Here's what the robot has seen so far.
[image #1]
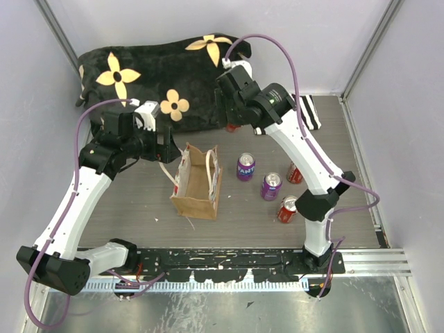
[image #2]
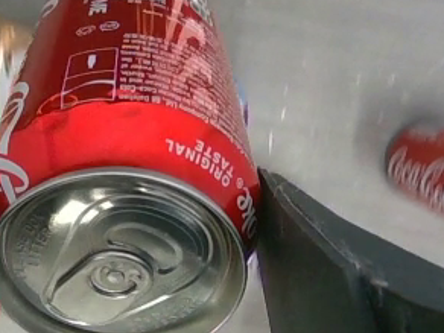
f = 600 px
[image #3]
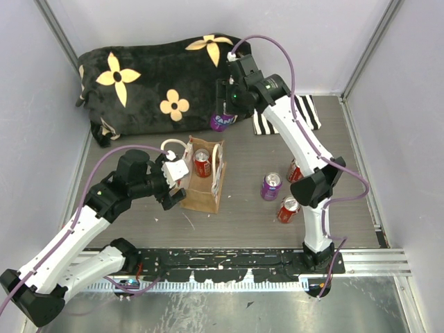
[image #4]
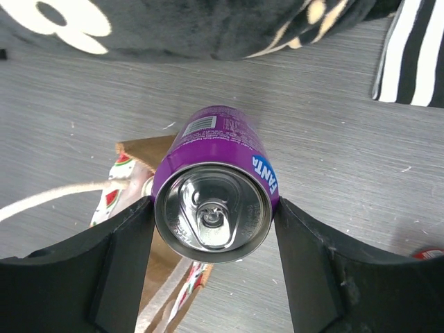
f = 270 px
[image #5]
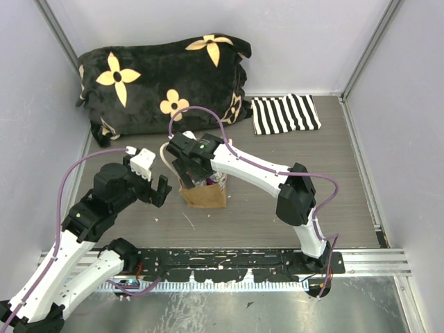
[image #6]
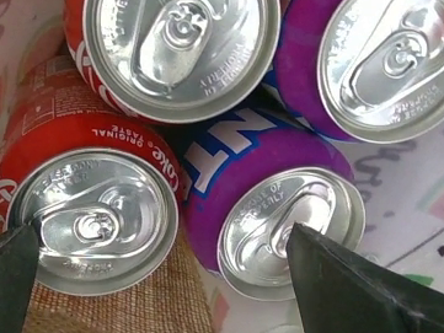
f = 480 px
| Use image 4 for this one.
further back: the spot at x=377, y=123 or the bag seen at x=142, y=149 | The spot at x=377, y=123 |
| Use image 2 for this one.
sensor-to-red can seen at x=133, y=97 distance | 117 millimeters |
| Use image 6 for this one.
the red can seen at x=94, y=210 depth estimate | 139 millimeters |
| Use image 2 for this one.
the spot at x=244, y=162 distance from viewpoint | 129 millimeters |
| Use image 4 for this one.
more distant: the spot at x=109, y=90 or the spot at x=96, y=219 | The spot at x=109, y=90 |
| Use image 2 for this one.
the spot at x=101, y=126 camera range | 113 millimeters |
